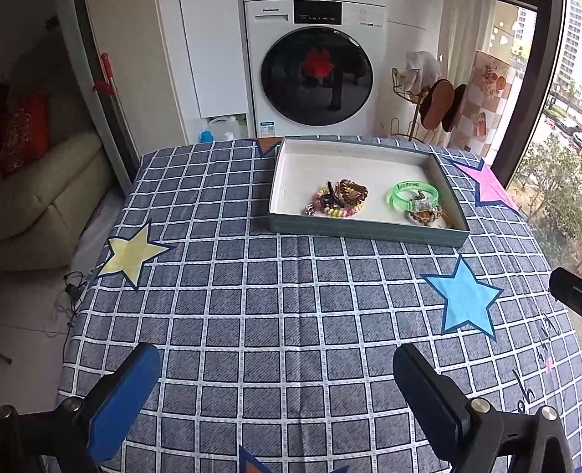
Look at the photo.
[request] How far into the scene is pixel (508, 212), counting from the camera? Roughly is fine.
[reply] 0.44m.
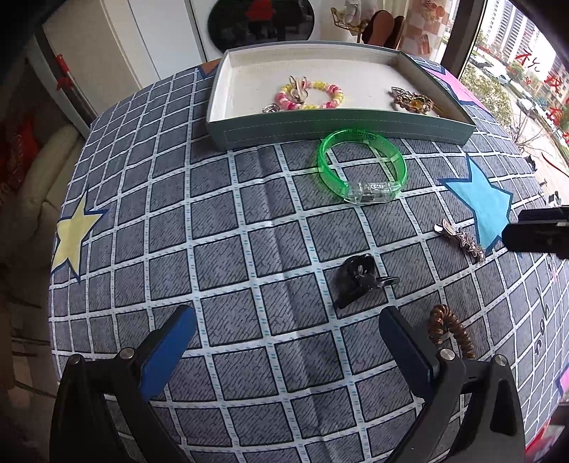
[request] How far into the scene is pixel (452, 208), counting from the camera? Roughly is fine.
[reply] 0.16m.
